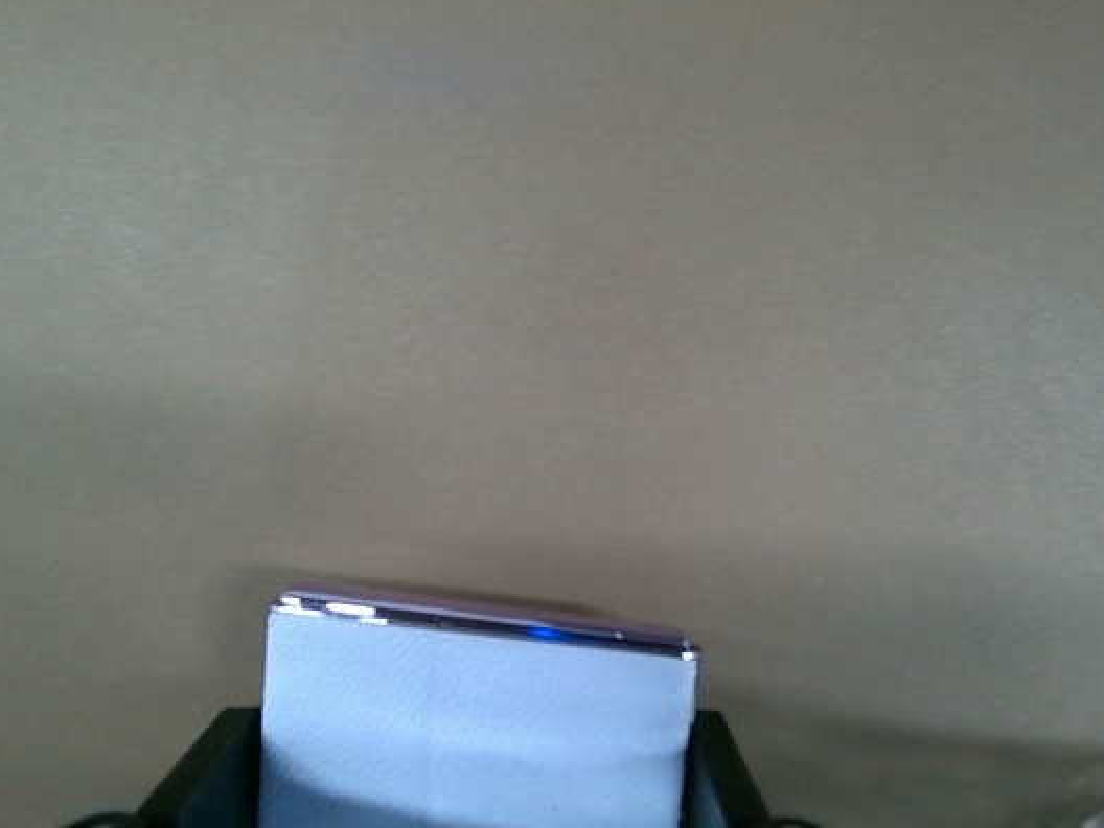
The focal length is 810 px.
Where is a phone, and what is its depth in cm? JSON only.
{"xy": [473, 757], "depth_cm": 13.8}
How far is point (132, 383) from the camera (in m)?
0.16
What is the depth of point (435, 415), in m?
0.16
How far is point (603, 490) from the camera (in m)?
0.16
